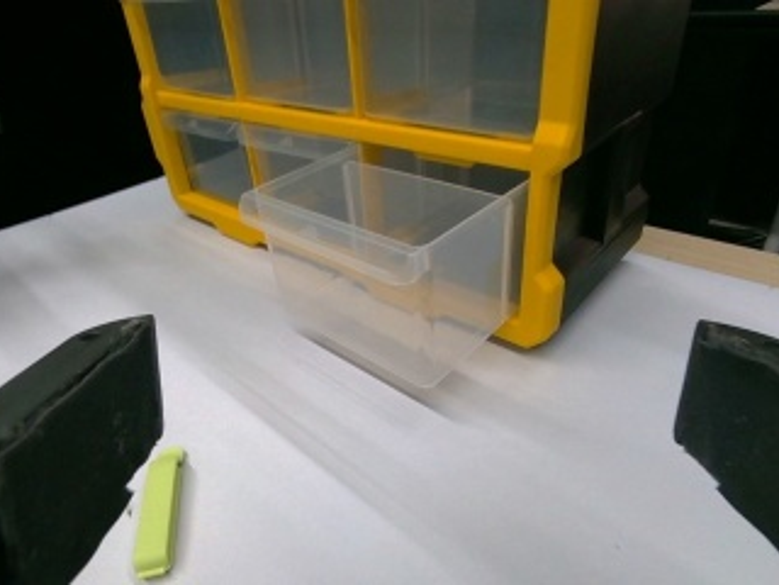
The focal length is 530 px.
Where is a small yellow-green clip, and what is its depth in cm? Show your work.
Location: (159, 508)
Endpoints: (139, 511), (178, 516)
Size in the image = √((178 − 139)² + (516 − 511)²) = 39 px
Actual size ≈ 1.7 cm
Distance from the camera = focal length × actual size ÷ size in the image = 530 × 1.7 ÷ 39 = 23.1 cm
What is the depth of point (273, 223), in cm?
26.1
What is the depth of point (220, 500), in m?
0.240
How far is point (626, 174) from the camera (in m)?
0.315
